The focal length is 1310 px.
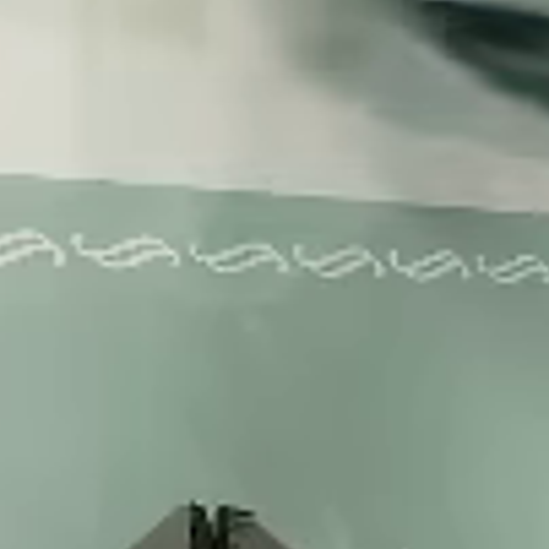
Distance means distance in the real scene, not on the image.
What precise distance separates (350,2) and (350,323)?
0.313 feet

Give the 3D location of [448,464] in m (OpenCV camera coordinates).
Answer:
(0.054, 0.059, 0.405)

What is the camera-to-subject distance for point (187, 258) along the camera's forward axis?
359 mm

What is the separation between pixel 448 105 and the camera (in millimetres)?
413

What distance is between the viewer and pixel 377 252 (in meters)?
0.40

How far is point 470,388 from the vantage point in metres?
0.41

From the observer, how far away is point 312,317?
38.0cm

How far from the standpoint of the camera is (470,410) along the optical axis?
411 millimetres

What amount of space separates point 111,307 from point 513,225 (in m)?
0.15

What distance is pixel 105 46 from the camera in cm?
34.9

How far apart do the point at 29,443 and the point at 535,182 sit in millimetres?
193

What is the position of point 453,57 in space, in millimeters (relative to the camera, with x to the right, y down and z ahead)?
(56, -68, 415)

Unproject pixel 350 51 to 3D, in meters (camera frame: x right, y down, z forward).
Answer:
(0.022, -0.066, 0.394)

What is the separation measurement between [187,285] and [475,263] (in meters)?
0.10

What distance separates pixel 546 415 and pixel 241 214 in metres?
0.13

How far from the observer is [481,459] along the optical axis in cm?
41.2

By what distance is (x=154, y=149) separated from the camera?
0.35 m

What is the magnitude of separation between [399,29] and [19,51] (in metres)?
0.12
